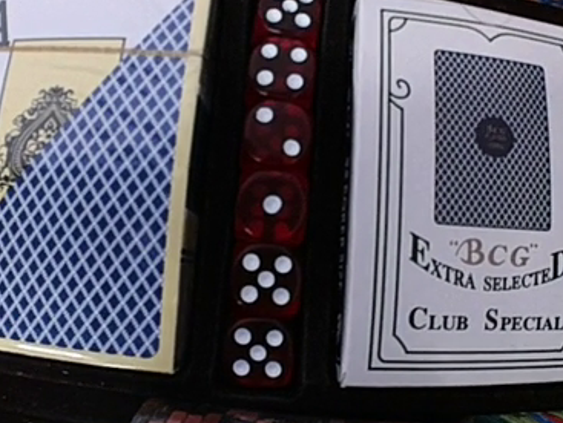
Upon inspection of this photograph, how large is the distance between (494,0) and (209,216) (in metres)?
0.090

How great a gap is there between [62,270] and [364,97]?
74 millimetres

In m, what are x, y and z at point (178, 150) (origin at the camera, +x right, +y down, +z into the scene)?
(-0.021, -0.012, 0.106)

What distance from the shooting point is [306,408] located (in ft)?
0.351

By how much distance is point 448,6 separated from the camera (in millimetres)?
113

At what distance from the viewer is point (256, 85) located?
0.117 meters

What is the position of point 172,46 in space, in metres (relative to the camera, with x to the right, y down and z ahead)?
(-0.024, -0.036, 0.108)

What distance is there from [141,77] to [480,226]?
80 millimetres

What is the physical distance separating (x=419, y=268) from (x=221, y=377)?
0.048 metres

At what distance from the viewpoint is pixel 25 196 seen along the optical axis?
104 mm

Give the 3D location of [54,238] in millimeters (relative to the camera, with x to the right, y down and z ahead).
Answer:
(-48, 6, 103)

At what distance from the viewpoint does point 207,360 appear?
0.353 ft

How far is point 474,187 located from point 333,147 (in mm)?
33

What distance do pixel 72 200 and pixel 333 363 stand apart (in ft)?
0.214

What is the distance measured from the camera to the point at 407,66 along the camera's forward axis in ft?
0.363

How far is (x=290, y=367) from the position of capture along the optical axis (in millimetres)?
109

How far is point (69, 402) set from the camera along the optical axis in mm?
109

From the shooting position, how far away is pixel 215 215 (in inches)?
4.47
